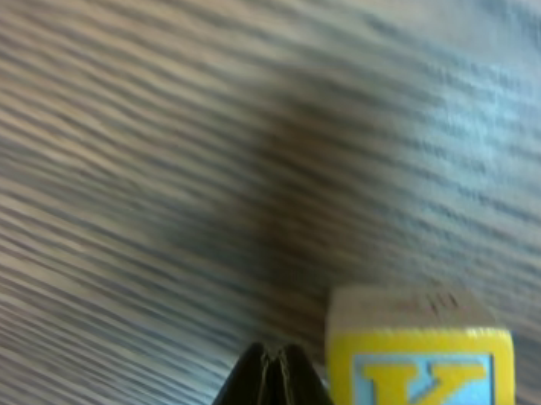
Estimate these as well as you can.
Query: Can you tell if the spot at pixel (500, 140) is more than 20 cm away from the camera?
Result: no
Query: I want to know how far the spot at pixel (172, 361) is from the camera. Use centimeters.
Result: 12.0 cm
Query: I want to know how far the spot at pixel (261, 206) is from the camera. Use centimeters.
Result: 11.4 cm
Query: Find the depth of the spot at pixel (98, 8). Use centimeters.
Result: 11.6 cm
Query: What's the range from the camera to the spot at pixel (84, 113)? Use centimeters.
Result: 11.9 cm
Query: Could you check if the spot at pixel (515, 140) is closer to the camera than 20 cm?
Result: yes
